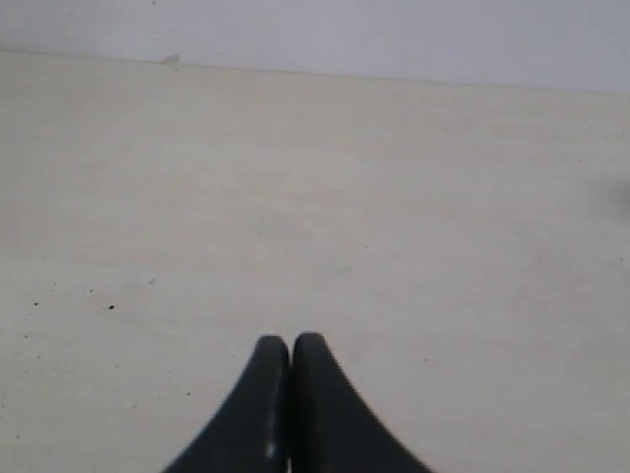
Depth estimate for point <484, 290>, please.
396 mm

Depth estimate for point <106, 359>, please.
336 mm

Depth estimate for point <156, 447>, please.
294 mm

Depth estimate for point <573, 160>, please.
541 mm

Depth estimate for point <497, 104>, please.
634 mm

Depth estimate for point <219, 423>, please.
84 mm

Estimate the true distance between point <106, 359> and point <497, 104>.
475 mm

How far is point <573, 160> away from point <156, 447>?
427 mm

